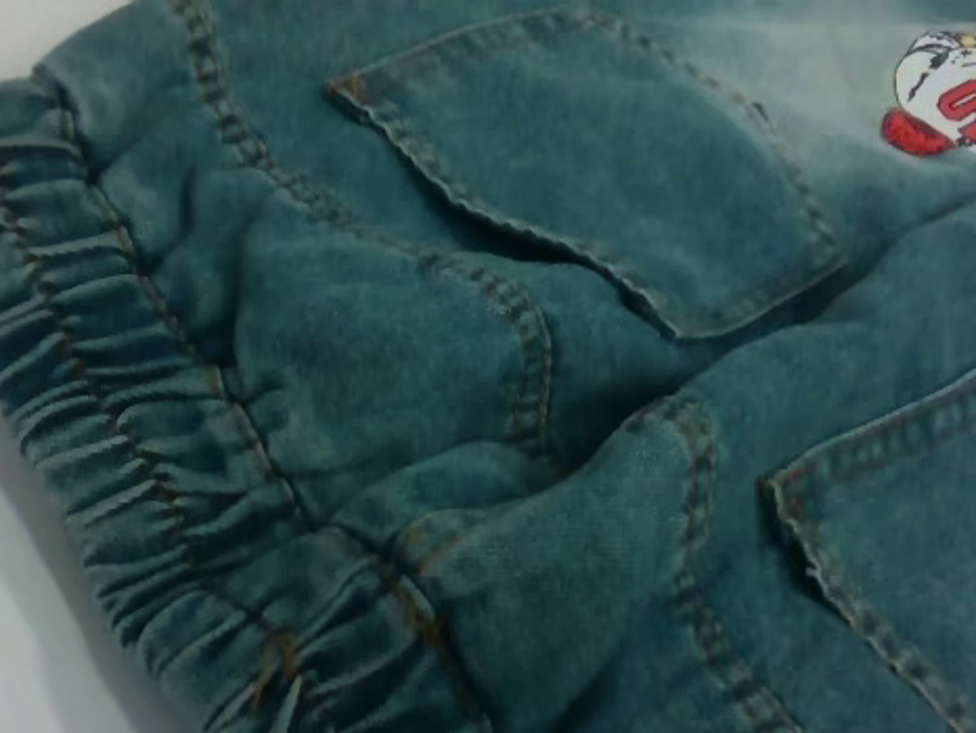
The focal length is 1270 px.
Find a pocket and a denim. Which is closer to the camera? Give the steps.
Pocket: pixel (553, 124), depth ≈ 34.3 cm
Denim: pixel (507, 386), depth ≈ 27.2 cm
Comparison: 27.2 < 34.3
Closer to the camera: denim
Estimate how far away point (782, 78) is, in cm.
39.6
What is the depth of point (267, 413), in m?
0.256
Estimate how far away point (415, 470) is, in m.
0.250
